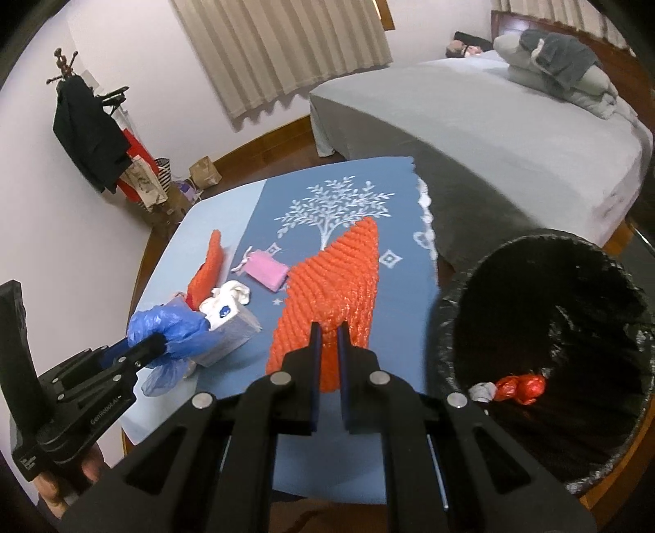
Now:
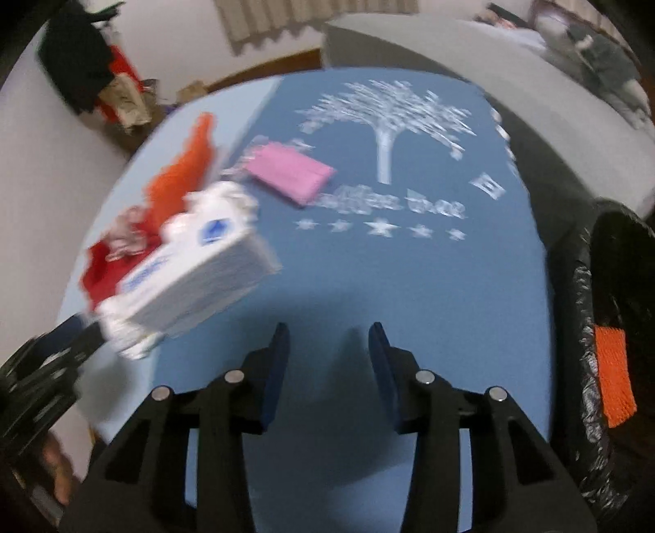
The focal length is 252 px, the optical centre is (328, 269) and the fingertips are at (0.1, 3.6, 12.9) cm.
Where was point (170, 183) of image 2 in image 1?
[200, 282]
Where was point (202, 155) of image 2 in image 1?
[218, 259]
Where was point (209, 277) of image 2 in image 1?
[225, 333]
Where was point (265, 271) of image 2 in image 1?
[253, 329]
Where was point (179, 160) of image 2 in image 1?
[204, 268]
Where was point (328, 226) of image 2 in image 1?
[290, 300]
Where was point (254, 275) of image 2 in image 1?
[248, 332]
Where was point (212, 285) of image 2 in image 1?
[225, 337]
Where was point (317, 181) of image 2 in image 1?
[282, 276]
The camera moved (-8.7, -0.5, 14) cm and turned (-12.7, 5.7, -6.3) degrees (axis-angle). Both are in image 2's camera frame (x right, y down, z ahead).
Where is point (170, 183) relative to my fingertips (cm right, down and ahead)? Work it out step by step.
Same point in image 1: (200, 282)
Lens distortion: too large to triangulate
Depth by eye ~ 16.3 cm
Right of the camera ~ -12.6 cm
Down from the camera ~ -6.8 cm
From the fingertips = (right, down, depth) - fingertips = (-12.6, -6.8, 16.3) - (0.1, 3.6, 12.9) = (-12.7, -10.4, 3.4) cm
Is that point where the fingertips would close? no
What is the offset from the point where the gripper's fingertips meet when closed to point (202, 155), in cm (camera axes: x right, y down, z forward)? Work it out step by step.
Same point in image 1: (218, 259)
Lens distortion: too large to triangulate
Depth by eye ~ 20.6 cm
Right of the camera ~ -12.3 cm
Down from the camera ~ -11.2 cm
From the fingertips = (right, down, depth) - fingertips = (-12.3, -11.2, 20.6) - (0.1, 3.6, 12.9) = (-12.4, -14.8, 7.7) cm
Is that point where the fingertips would close? no
